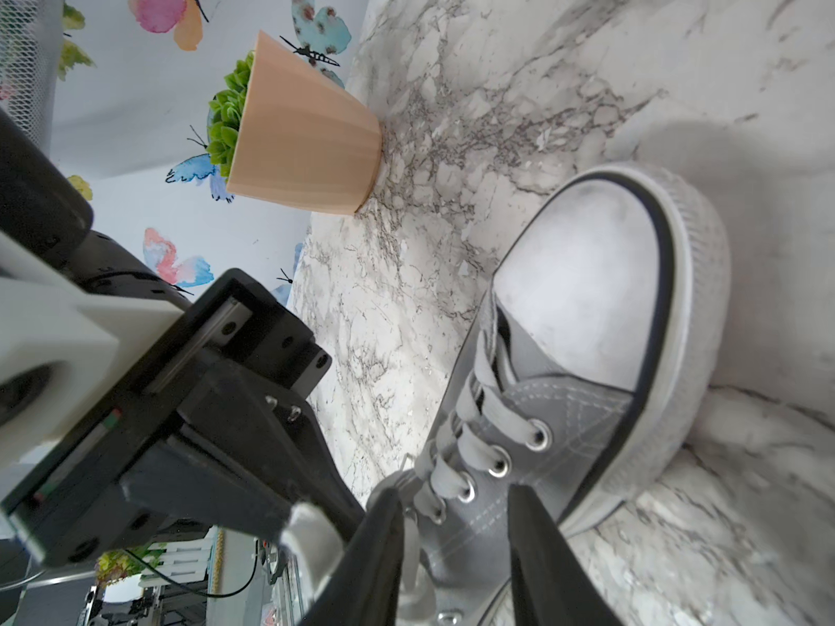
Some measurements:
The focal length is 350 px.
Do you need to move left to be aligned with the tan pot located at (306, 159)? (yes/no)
yes
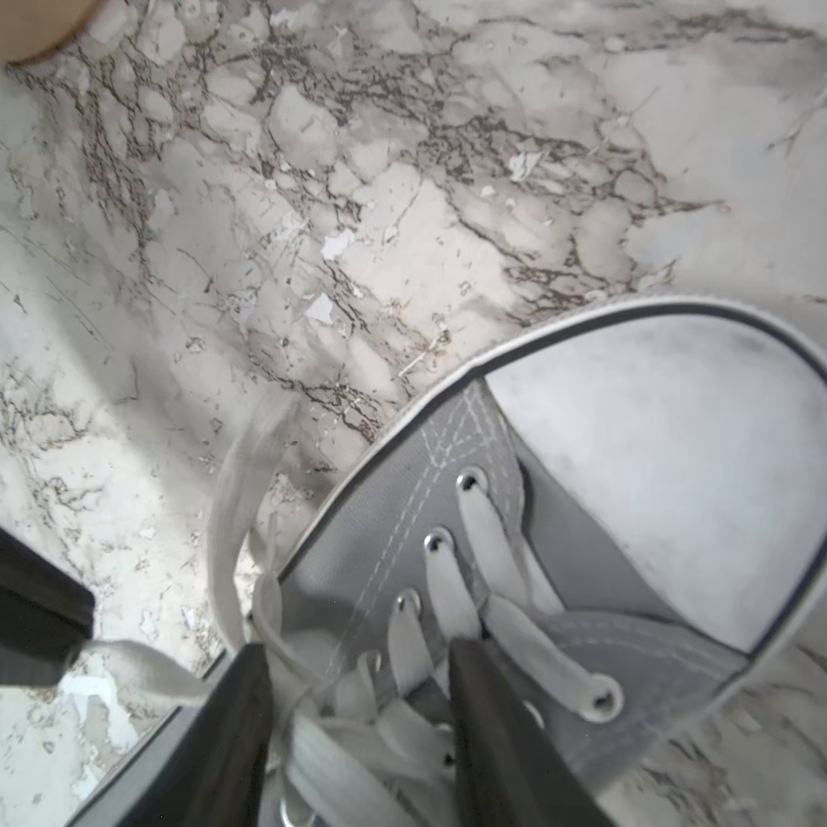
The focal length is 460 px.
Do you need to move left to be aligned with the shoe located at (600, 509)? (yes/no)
no
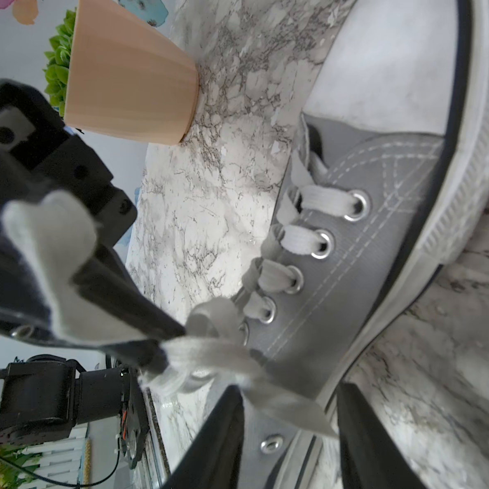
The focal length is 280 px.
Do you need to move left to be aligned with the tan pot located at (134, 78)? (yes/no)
yes
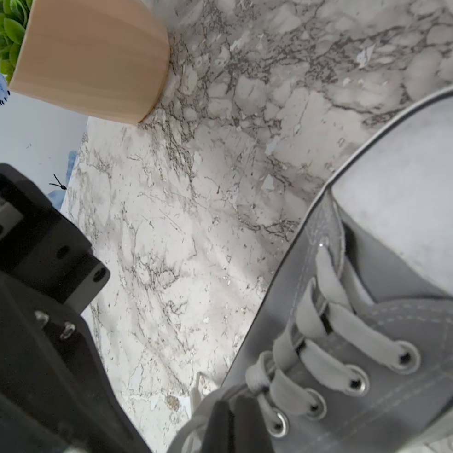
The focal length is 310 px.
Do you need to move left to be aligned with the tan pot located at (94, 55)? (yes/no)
yes
